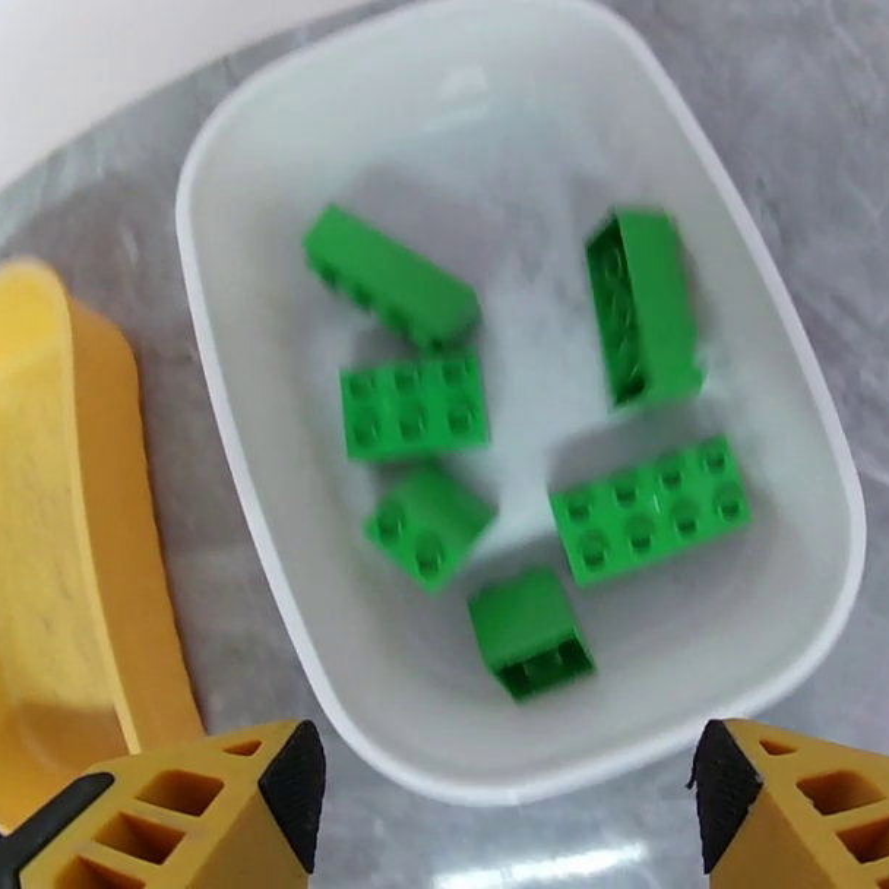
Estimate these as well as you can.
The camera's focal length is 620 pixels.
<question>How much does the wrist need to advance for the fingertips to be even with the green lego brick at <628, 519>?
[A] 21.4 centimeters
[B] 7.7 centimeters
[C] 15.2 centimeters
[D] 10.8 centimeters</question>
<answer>D</answer>
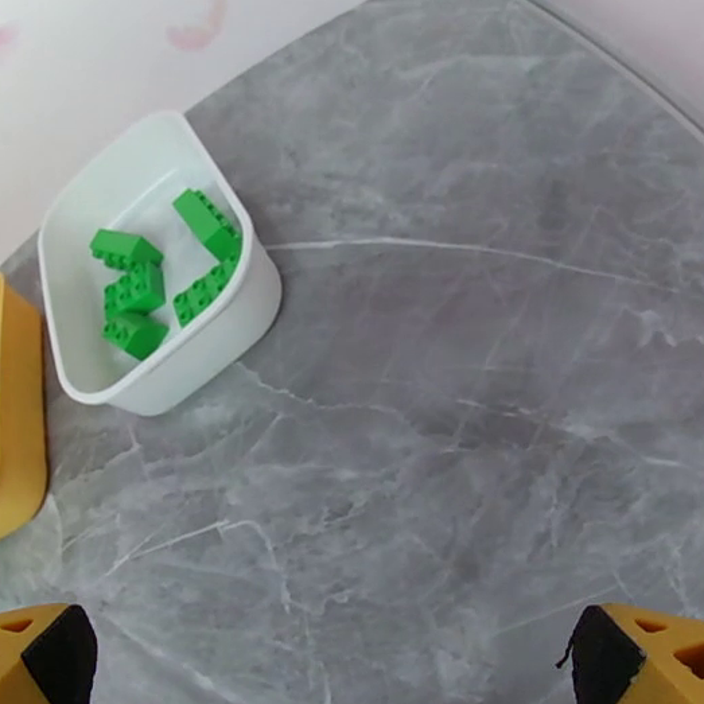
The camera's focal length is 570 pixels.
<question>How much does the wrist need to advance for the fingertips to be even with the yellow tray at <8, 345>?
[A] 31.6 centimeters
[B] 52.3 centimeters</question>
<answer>A</answer>
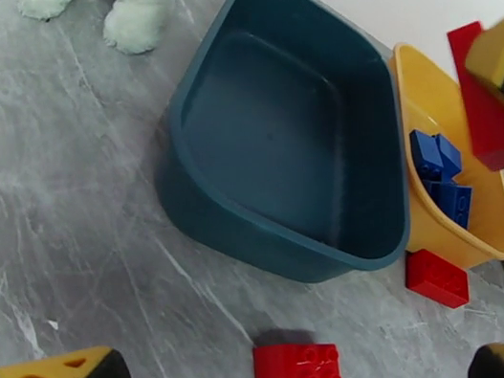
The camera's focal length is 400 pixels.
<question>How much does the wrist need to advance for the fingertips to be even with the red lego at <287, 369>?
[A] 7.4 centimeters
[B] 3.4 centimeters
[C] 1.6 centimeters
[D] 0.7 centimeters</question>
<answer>A</answer>
